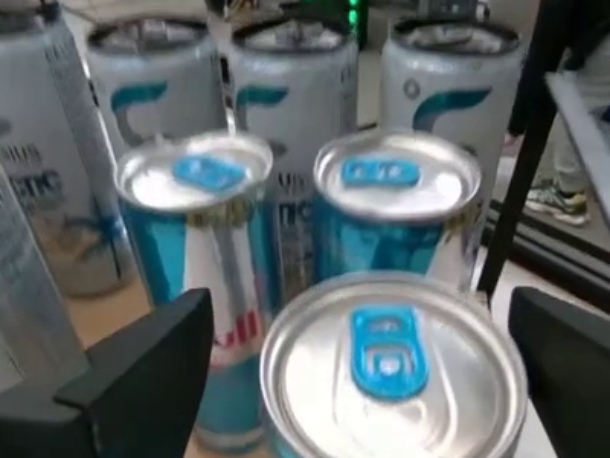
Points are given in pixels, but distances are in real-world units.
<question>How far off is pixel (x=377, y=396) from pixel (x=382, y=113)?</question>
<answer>Somewhere around 14.8 centimeters.</answer>
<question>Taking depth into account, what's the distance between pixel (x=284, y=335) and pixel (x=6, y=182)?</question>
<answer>approx 9.4 centimeters</answer>
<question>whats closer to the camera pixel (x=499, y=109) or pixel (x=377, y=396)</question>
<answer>The nearer one is pixel (x=377, y=396).</answer>
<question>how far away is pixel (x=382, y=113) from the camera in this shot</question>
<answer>Close to 21.1 centimeters.</answer>
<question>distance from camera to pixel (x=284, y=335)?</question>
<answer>About 10.0 centimeters from the camera.</answer>
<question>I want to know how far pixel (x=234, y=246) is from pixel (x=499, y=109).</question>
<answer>Roughly 11.6 centimeters.</answer>
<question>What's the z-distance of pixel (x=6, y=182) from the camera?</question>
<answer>Its depth is about 13.8 centimeters.</answer>
